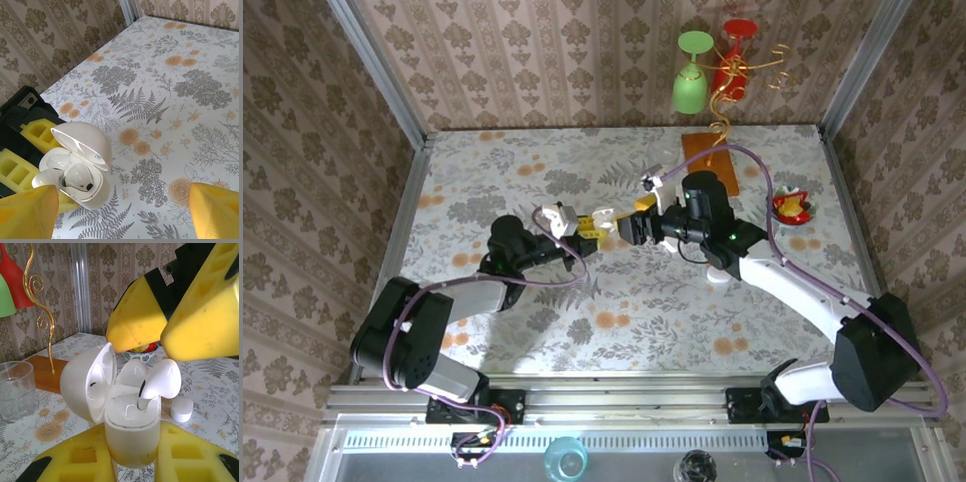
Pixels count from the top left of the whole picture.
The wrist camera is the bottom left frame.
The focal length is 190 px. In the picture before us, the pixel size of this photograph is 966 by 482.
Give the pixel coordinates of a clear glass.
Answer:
(7, 390)

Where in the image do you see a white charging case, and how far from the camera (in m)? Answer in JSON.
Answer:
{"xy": [131, 434], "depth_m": 0.067}

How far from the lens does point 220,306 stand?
7.0cm

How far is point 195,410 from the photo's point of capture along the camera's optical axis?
1.300 ft

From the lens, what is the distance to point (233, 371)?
53.8 centimetres

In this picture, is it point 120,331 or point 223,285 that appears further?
point 120,331

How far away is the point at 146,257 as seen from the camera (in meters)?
0.657

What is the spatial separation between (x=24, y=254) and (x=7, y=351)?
0.917ft

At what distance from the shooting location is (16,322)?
585 millimetres

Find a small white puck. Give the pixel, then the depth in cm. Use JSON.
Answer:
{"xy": [182, 408], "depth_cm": 36.5}

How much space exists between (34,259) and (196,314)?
665mm

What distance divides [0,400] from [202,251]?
0.372 metres

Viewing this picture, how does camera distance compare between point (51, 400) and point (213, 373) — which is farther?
point (213, 373)

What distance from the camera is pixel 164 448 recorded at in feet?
0.230

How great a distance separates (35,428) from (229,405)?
15.67 inches

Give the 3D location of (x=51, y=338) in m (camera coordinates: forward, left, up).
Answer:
(0.481, 0.165, 0.059)

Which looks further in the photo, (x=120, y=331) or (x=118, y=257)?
(x=118, y=257)

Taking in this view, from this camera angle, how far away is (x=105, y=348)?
96 mm

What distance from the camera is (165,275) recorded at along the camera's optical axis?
0.653m

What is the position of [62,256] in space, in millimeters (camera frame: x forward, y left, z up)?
(694, 201, 374)
